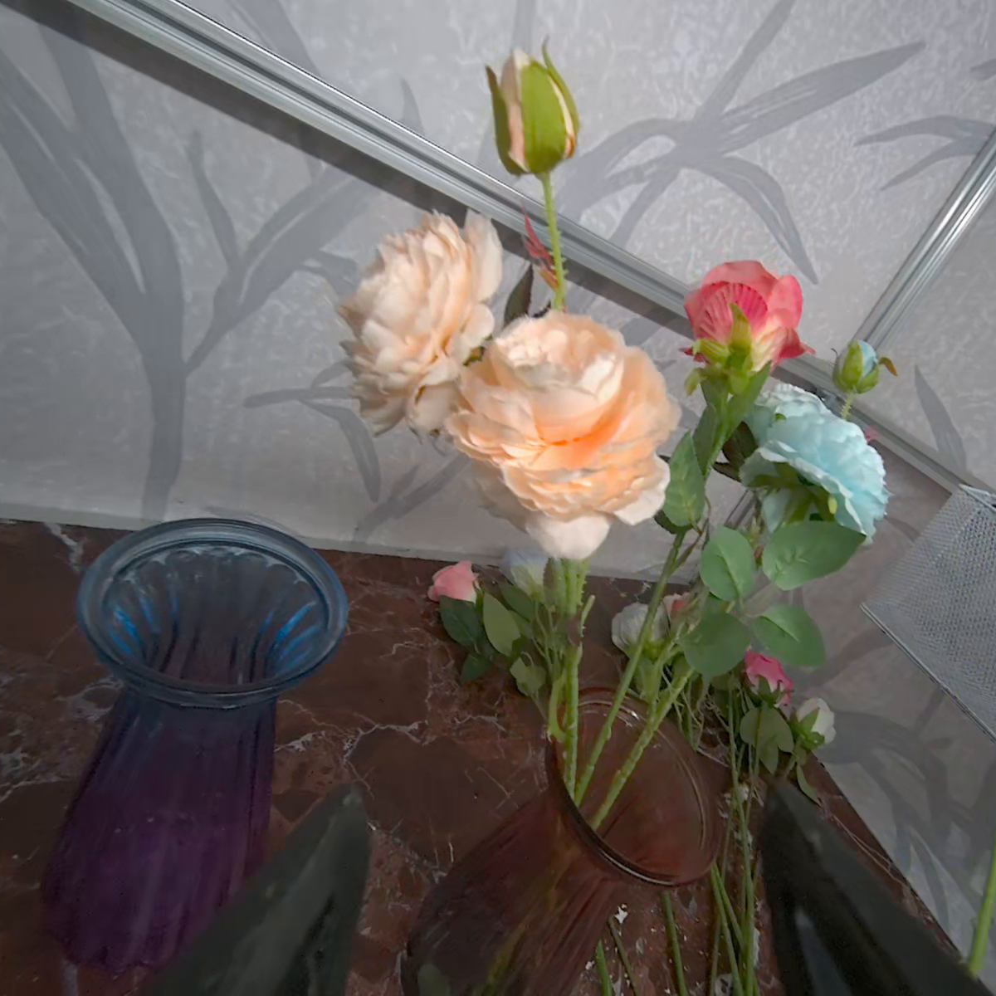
Prompt: With depth held fixed, what translation aligns the gripper with the brown vase at <517, 910>?
Response: Left: 23 mm, down: 229 mm.

Prompt: Is the pale blue flower at <810, 441> found on the right side of the jaws from the camera's view? (Y/N)
Response: Y.

Prompt: how far ahead of the gripper tips is the pale blue flower at <810, 441> along its axis
Response: ~209 mm.

Prompt: Along the approach direction, how far is the coral rose at <561, 423> past the fingertips?
Response: ~91 mm.

Prompt: Which way to the purple vase at <212, 607> from the tool tip, left or right?
Response: Left.

